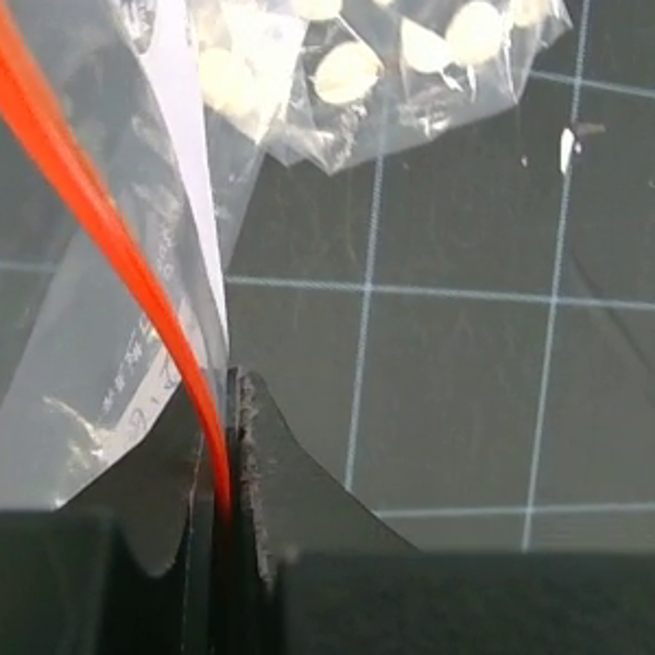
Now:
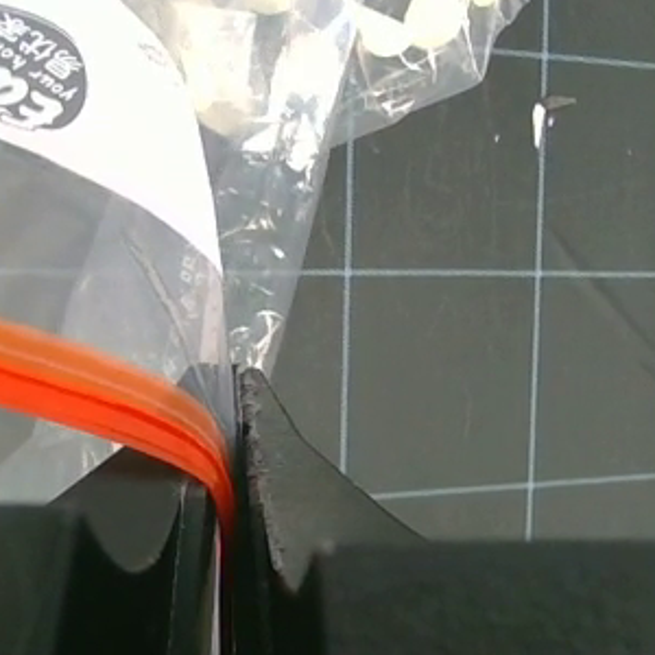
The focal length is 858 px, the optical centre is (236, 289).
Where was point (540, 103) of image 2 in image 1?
[569, 129]
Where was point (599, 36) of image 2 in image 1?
[632, 64]
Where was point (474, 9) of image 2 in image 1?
[515, 30]
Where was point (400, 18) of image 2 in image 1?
[442, 34]
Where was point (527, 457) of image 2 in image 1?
[528, 482]
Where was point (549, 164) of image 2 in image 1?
[573, 191]
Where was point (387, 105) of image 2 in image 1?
[424, 121]
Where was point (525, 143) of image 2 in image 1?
[551, 167]
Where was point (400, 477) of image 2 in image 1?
[404, 495]
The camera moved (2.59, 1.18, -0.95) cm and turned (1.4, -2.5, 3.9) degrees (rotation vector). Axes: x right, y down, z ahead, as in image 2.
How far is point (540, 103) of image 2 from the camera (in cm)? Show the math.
Same point in image 1: (569, 129)
Lens distortion: small
With the camera's turn undone = (569, 129) rotated by (-1.4, 2.5, -3.9) degrees = (600, 124)
Disparity in x = 600 − 540 = 60 px
Pixels from centre = 600 − 236 = 364 px
Depth = (focal length × move right − pixels from centre × move ahead) / disparity = (858 × 2.59 − 364 × (-0.95)) / 60 = (2222.22 − (-345.8)) / 60 = 2568.02 / 60 = 42.8 cm
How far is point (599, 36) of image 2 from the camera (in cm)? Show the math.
Same point in image 1: (632, 64)
Lens distortion: small
With the camera's turn undone = (632, 64) rotated by (-1.4, 2.5, -3.9) degrees = (660, 54)
Disparity in x = 660 − 599 = 61 px
Pixels from centre = 660 − 236 = 424 px
Depth = (focal length × move right − pixels from centre × move ahead) / disparity = (858 × 2.59 − 424 × (-0.95)) / 61 = (2222.22 − (-402.8)) / 61 = 2625.02 / 61 = 43.0 cm
